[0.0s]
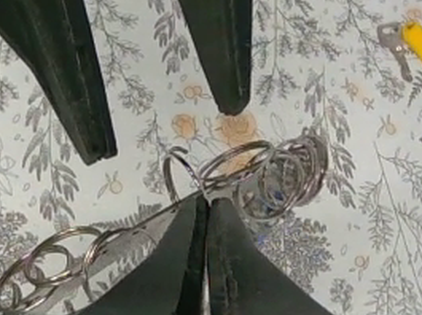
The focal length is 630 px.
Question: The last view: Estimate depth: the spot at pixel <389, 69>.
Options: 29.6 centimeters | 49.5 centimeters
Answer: 49.5 centimeters

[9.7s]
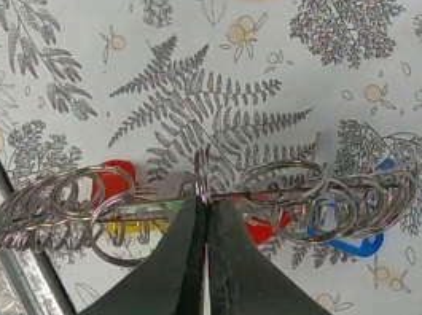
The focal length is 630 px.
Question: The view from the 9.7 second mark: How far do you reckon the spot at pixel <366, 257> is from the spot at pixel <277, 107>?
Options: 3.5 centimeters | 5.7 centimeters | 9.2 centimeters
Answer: 9.2 centimeters

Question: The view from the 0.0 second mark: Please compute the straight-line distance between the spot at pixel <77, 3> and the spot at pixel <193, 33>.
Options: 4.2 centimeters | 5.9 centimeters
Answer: 4.2 centimeters

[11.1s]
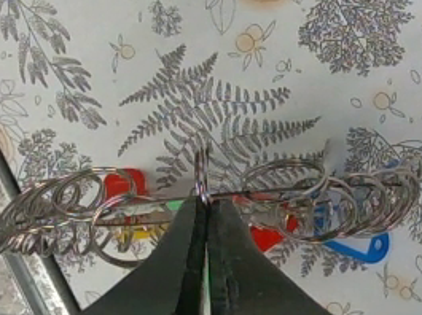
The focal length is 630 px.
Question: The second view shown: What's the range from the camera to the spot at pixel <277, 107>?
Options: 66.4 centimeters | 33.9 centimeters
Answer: 33.9 centimeters

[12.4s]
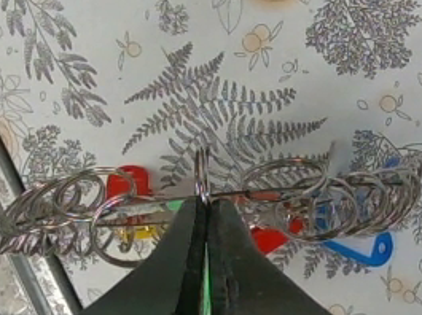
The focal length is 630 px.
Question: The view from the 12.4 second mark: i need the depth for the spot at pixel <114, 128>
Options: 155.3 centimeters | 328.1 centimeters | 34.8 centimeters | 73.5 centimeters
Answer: 34.8 centimeters

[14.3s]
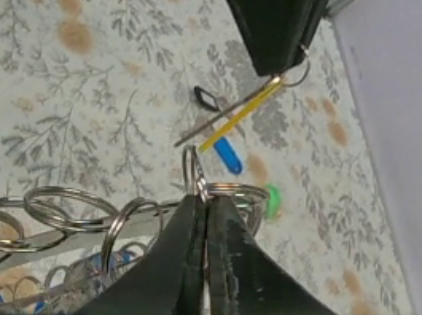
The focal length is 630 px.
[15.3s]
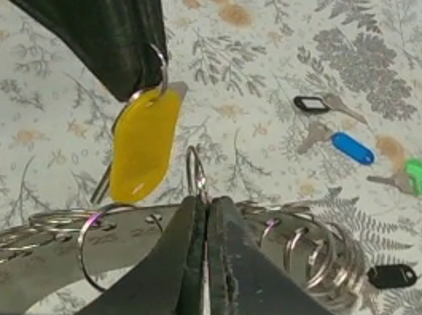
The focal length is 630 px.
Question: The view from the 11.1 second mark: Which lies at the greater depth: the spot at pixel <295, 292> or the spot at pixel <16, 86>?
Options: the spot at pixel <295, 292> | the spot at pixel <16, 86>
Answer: the spot at pixel <16, 86>

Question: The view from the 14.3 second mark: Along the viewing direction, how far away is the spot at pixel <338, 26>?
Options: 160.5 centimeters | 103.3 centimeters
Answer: 103.3 centimeters

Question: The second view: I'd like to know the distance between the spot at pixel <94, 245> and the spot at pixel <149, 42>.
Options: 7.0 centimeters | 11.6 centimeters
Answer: 11.6 centimeters

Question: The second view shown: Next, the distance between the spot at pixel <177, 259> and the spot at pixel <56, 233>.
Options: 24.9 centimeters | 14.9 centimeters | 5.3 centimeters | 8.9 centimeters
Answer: 24.9 centimeters

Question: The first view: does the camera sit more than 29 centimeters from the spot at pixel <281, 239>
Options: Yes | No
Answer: Yes

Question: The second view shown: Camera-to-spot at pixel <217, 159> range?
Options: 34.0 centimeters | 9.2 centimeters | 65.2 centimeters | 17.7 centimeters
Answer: 34.0 centimeters

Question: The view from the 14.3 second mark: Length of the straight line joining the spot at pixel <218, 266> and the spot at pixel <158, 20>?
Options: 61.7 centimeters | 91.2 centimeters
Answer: 61.7 centimeters

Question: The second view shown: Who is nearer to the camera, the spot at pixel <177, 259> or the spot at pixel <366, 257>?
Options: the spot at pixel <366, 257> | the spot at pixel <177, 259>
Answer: the spot at pixel <177, 259>

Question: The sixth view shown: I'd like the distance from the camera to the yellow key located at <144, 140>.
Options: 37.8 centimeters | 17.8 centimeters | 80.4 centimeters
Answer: 17.8 centimeters

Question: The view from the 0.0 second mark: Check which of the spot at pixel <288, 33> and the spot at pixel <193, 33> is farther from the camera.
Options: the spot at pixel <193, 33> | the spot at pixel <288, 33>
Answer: the spot at pixel <288, 33>

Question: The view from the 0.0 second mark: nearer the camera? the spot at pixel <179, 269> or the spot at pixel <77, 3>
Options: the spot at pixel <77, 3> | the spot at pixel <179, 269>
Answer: the spot at pixel <179, 269>

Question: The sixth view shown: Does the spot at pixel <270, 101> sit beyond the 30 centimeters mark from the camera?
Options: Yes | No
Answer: Yes

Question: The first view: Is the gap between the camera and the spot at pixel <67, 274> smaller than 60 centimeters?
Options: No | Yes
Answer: Yes

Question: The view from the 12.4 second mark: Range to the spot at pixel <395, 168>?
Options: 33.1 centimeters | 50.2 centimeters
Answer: 33.1 centimeters

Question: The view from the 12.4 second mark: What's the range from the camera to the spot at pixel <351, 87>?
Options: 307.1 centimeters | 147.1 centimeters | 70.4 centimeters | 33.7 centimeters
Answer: 33.7 centimeters

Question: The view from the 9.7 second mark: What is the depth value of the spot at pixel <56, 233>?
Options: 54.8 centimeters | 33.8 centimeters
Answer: 33.8 centimeters

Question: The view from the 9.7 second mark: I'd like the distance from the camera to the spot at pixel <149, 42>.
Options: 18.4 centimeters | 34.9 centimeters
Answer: 34.9 centimeters

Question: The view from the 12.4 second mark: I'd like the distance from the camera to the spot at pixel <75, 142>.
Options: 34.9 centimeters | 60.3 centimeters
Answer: 34.9 centimeters

